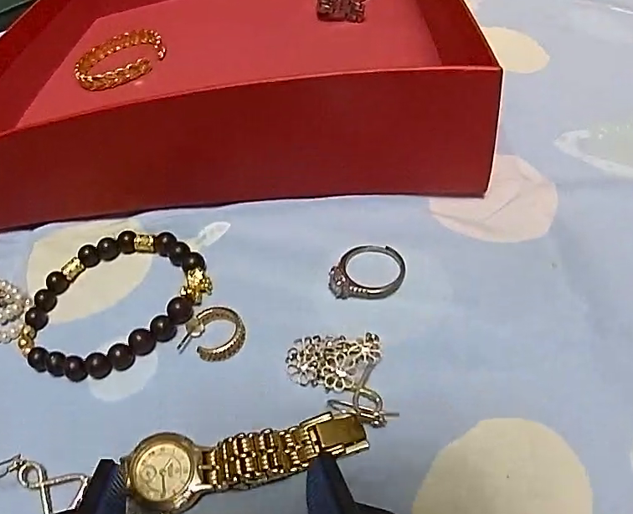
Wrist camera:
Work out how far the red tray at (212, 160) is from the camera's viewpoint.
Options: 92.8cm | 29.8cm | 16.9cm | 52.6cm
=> 16.9cm
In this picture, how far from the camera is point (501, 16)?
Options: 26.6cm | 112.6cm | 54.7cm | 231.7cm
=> 26.6cm
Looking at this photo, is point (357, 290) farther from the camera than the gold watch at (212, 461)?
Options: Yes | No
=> Yes
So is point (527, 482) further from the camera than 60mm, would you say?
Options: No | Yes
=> Yes
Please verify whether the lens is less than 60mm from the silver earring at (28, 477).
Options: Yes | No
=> No
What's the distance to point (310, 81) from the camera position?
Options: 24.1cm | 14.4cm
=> 14.4cm
